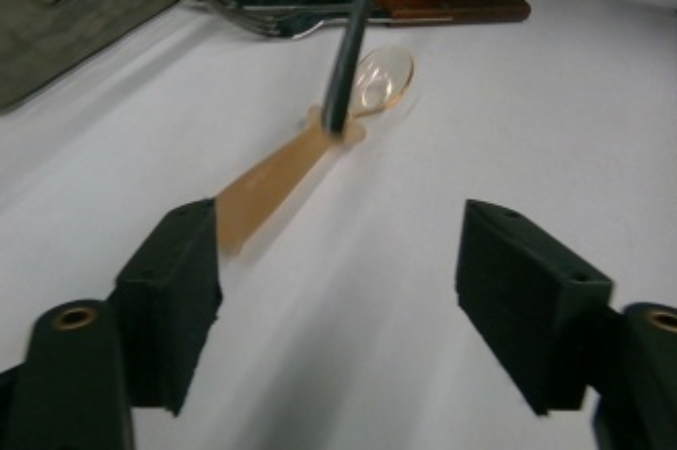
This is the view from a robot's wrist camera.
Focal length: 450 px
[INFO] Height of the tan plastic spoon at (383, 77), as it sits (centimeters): 1.5
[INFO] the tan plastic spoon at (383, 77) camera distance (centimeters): 22.4
